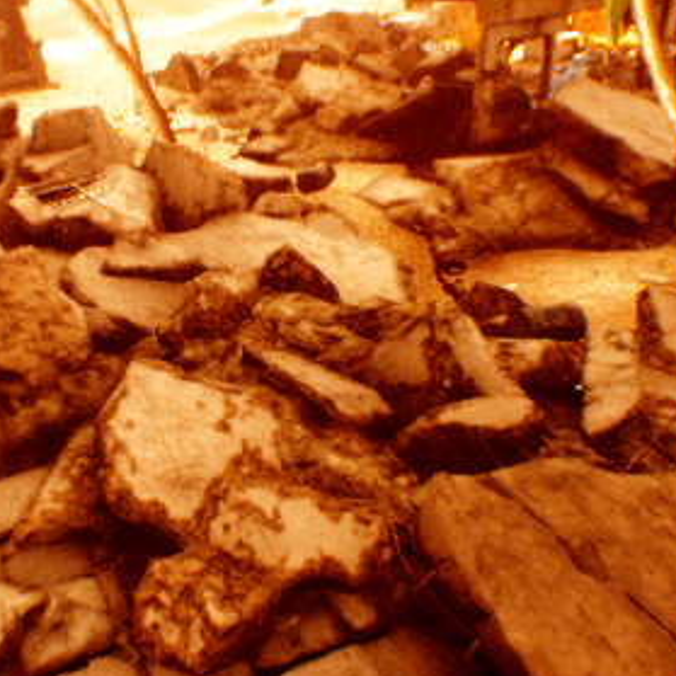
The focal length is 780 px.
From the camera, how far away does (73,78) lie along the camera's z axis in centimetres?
3547

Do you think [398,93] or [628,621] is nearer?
[628,621]

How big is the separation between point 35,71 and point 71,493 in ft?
98.0

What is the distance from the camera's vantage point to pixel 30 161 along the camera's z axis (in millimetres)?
12734

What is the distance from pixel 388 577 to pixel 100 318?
4.73m

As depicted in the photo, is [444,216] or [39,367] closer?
[39,367]

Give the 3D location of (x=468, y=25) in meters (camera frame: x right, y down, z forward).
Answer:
(4.73, -12.10, 31.42)

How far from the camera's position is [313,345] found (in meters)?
9.45

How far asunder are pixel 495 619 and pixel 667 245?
11.2 meters

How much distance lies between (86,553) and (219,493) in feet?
4.71

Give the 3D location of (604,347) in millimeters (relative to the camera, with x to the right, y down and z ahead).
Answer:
(2794, 106, 9115)

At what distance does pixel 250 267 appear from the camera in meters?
11.9

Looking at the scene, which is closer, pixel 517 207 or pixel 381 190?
pixel 517 207

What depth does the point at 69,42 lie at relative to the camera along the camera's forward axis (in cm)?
6294

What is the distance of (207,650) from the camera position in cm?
608

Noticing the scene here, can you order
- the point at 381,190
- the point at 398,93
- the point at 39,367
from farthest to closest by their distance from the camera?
1. the point at 398,93
2. the point at 381,190
3. the point at 39,367

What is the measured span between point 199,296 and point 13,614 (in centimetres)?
423

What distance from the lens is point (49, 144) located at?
1287 cm

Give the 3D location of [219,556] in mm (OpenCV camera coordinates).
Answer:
(-1083, 1916, 6723)

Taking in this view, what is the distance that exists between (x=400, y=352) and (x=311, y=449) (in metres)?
1.72

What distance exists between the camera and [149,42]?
6501cm

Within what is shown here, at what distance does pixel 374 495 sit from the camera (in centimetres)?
749

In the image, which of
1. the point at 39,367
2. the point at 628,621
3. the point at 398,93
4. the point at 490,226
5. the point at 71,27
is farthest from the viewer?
the point at 71,27
